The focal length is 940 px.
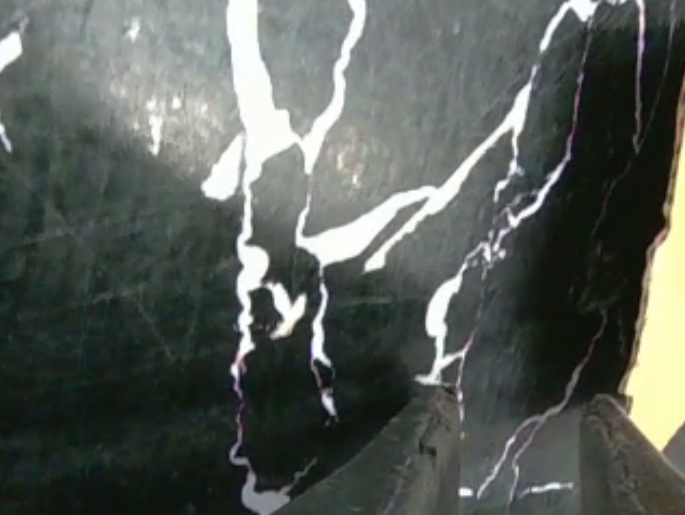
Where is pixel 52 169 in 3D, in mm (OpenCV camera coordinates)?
(-29, -9, 104)

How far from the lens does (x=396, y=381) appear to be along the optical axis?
146 mm

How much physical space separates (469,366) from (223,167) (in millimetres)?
60

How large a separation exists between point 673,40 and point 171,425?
10.2cm

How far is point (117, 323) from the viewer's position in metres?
0.12

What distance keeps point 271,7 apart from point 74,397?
5.0 cm

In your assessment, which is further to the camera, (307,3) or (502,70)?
(502,70)

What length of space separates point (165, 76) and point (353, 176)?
0.096 feet

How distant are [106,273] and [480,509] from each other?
0.09 m

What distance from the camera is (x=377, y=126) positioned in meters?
0.13

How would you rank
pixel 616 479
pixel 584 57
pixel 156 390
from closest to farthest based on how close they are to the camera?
1. pixel 616 479
2. pixel 156 390
3. pixel 584 57

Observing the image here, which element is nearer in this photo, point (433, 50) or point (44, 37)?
point (44, 37)

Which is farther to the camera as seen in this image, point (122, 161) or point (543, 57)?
point (543, 57)

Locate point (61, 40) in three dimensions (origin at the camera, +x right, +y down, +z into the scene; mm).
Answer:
(-27, -21, 100)

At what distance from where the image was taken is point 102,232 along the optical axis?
4.33 inches

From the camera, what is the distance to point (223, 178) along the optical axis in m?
0.12

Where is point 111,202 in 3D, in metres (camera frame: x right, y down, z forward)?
(-0.024, -0.006, 0.109)

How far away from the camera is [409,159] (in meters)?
0.13

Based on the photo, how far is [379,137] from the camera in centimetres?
12.7

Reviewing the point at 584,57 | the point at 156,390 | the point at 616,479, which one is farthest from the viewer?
the point at 584,57

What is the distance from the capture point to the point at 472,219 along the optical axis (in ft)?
0.47

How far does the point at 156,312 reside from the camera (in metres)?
0.12
